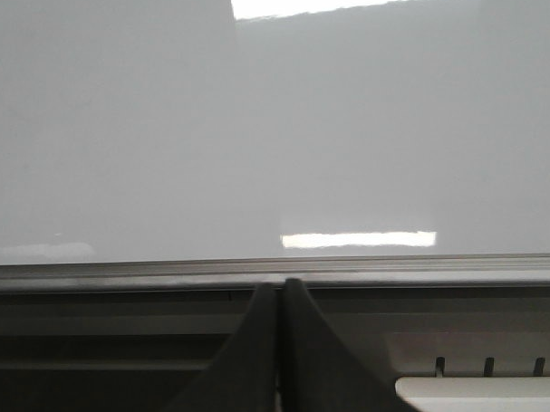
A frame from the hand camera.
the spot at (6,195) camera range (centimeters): 35.2
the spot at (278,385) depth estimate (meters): 0.091
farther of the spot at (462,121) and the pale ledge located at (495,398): pale ledge located at (495,398)
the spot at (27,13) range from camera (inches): 14.1
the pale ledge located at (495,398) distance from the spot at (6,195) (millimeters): 422
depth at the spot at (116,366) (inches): 16.3
